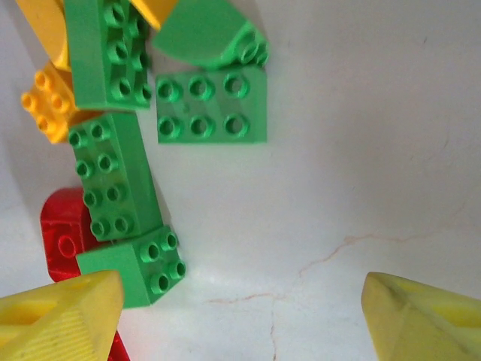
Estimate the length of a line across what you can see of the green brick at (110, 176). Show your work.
True size ≈ 3.6 cm
Opposite edges: (82, 184), (149, 167)
Size in pixels = √((149 − 82)² + (184 − 167)²) = 69 px
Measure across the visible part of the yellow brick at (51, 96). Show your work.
True size ≈ 3.2 cm
Opposite edges: (34, 75), (73, 124)
Size in pixels = √((73 − 34)² + (124 − 75)²) = 63 px
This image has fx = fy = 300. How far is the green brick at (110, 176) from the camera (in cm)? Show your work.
Distance = focal length × true size ÷ size in pixels = 300 × 3.6 ÷ 69 = 15.7 cm
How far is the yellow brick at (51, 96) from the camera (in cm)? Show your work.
Distance = focal length × true size ÷ size in pixels = 300 × 3.2 ÷ 63 = 15.2 cm
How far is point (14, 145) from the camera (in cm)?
20.1
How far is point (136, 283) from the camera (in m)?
0.138
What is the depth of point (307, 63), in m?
0.129
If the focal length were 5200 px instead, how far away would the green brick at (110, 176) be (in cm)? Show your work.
Distance = focal length × true size ÷ size in pixels = 5200 × 3.6 ÷ 69 = 271.3 cm
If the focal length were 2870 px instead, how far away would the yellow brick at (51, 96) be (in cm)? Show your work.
Distance = focal length × true size ÷ size in pixels = 2870 × 3.2 ÷ 63 = 145.8 cm
